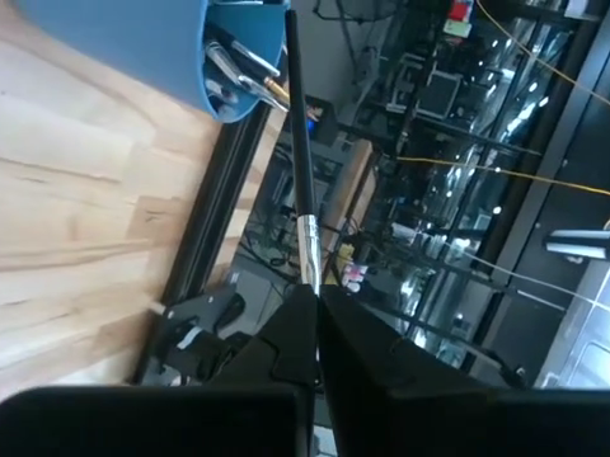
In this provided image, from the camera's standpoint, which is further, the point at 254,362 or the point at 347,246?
the point at 347,246

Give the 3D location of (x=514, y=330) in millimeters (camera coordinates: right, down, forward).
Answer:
(2087, 1025, 4185)

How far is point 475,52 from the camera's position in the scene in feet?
13.622

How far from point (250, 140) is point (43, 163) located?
27.9cm

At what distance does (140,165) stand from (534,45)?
15.574ft

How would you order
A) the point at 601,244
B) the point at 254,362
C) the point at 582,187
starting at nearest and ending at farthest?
the point at 254,362, the point at 601,244, the point at 582,187

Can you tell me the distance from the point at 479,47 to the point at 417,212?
173.4 centimetres

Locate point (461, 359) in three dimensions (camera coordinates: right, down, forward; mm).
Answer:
(1576, 1326, 4194)

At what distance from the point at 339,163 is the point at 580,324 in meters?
3.452

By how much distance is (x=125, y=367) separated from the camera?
1.472 ft

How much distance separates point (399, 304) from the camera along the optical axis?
4295 millimetres

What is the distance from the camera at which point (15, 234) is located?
25.1cm

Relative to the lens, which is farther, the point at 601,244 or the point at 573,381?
the point at 573,381

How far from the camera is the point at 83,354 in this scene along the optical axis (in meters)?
0.366

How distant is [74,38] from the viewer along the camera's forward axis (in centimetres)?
19.9

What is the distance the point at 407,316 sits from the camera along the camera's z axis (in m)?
4.280

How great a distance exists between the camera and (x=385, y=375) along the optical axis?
0.062 meters

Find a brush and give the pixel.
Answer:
(299, 151)
